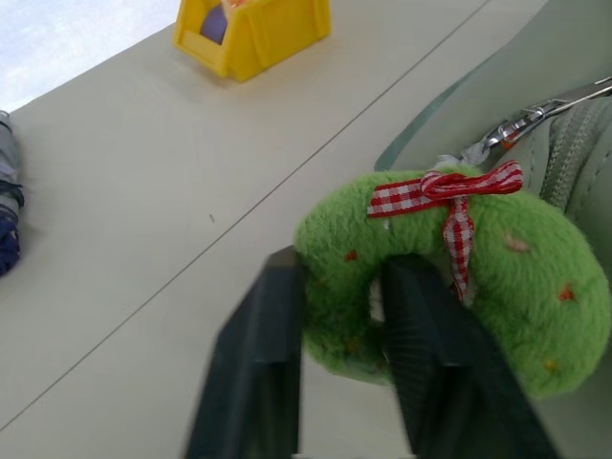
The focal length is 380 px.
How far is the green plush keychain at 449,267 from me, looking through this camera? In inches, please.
3.4 inches

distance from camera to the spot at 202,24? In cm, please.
44.3 centimeters

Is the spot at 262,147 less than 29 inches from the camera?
yes

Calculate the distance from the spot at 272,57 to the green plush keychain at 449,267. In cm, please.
40.3 centimeters

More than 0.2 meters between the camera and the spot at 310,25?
yes

